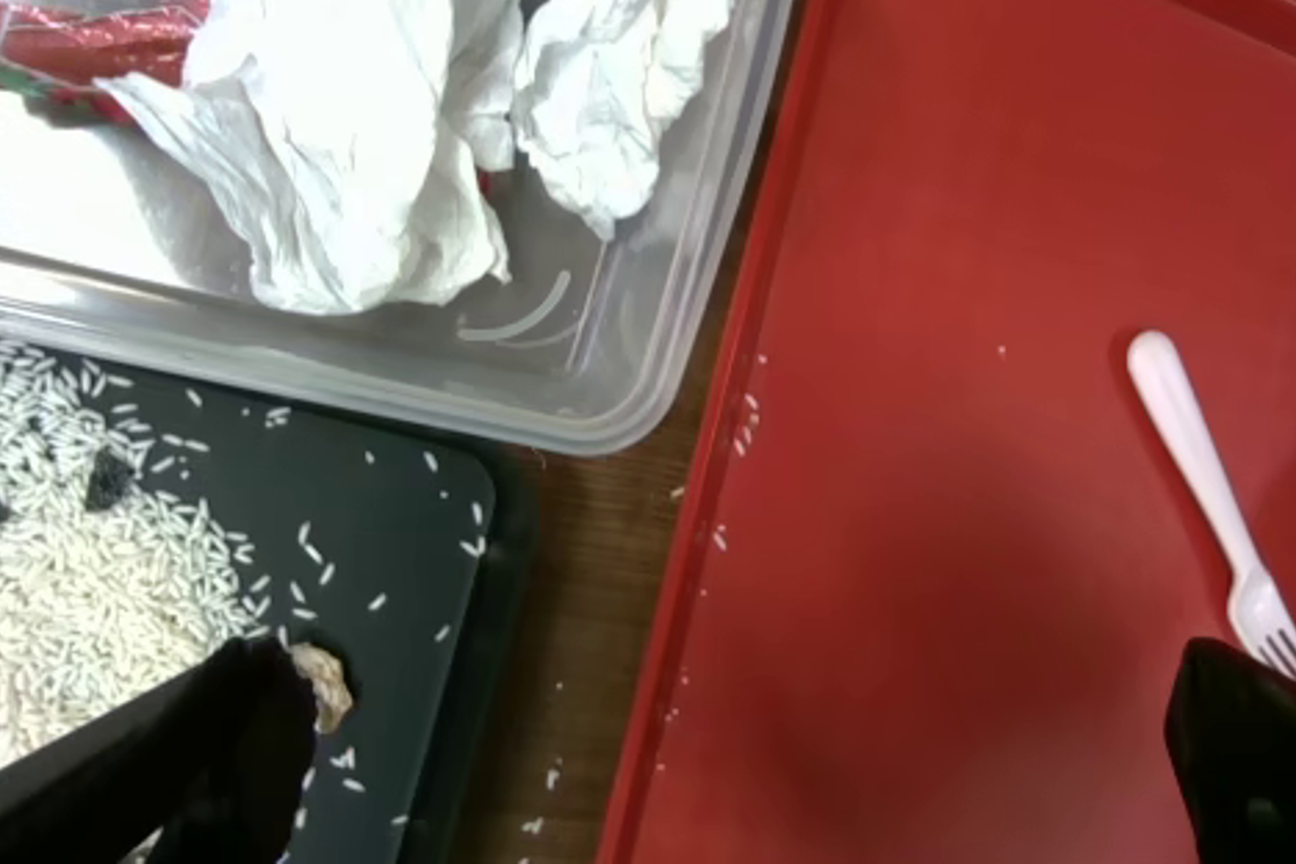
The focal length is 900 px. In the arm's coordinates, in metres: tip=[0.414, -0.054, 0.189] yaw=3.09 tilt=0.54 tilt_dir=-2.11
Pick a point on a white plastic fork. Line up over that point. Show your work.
White plastic fork: pixel (1258, 616)
Spot straight below the gripper: (570, 482)
Gap right in the image ≈ 0.268 m
Gap up in the image ≈ -0.058 m
Image right, in the arm's axes = (cos(yaw), sin(yaw)) = (cos(3.09), sin(3.09)) = (-0.999, 0.052)
Image up, in the arm's axes = (-sin(yaw), cos(yaw)) = (-0.052, -0.999)
Move = gap right × image right + gap up × image up = 0.268 × (-0.999, 0.052) + (-0.058) × (-0.052, -0.999) = (-0.265, 0.072) m
Goal = tip + move = (0.414, -0.054) + (-0.265, 0.072) = (0.149, 0.018) m
Length of the move = √((-0.265)² + 0.072²) = 0.275 m
Already lined up (within 0.02 m)? 0.275 ≥ 0.02, so no
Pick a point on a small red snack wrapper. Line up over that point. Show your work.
Small red snack wrapper: pixel (34, 51)
Spot straight below the gripper: (570, 482)
Gap right in the image ≈ -0.138 m
Gap up in the image ≈ 0.115 m
Image right, in the arm's axes = (cos(yaw), sin(yaw)) = (cos(3.09), sin(3.09)) = (-0.999, 0.052)
Image up, in the arm's axes = (-sin(yaw), cos(yaw)) = (-0.052, -0.999)
Move = gap right × image right + gap up × image up = -0.138 × (-0.999, 0.052) + 0.115 × (-0.052, -0.999) = (0.132, -0.122) m
Goal = tip + move = (0.414, -0.054) + (0.132, -0.122) = (0.546, -0.176) m
Length of the move = √(0.132² + (-0.122)²) = 0.180 m
Already lined up (within 0.02 m)? 0.180 ≥ 0.02, so no
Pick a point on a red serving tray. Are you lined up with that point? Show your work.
Red serving tray: pixel (1111, 148)
Spot straight below the gripper: (570, 482)
Gap right in the image ≈ 0.199 m
Gap up in the image ≈ 0.122 m
Image right, in the arm's axes = (cos(yaw), sin(yaw)) = (cos(3.09), sin(3.09)) = (-0.999, 0.052)
Image up, in the arm's axes = (-sin(yaw), cos(yaw)) = (-0.052, -0.999)
Move = gap right × image right + gap up × image up = 0.199 × (-0.999, 0.052) + 0.122 × (-0.052, -0.999) = (-0.205, -0.112) m
Goal = tip + move = (0.414, -0.054) + (-0.205, -0.112) = (0.209, -0.166) m
Length of the move = √((-0.205)² + (-0.112)²) = 0.234 m
Lined up (within 0.02 m)? 0.234 ≥ 0.02, so no
